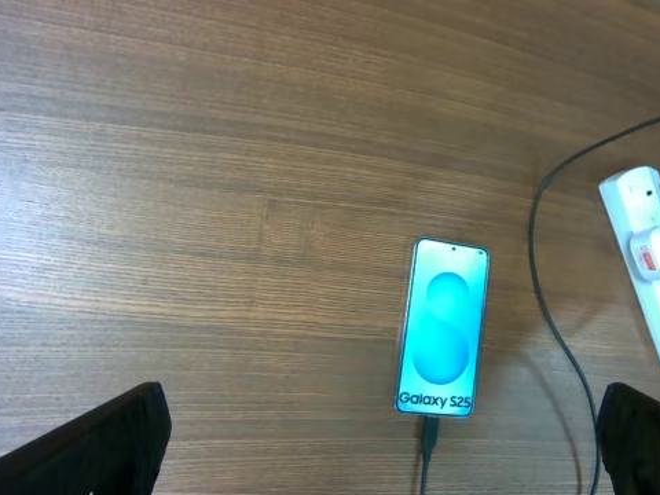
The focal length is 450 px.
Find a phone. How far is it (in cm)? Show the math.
Pixel: (440, 336)
Opposite edges: (432, 414), (452, 242)
Apparent size = √((452 - 432)² + (414 - 242)²) = 173 px
Physical size ≈ 14.6 cm
Distance from the camera = focal length × physical size / apparent size = 450 × 14.6 / 173 = 38.0 cm
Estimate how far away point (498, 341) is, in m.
0.404
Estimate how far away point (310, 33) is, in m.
0.378
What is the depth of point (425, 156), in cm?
39.9
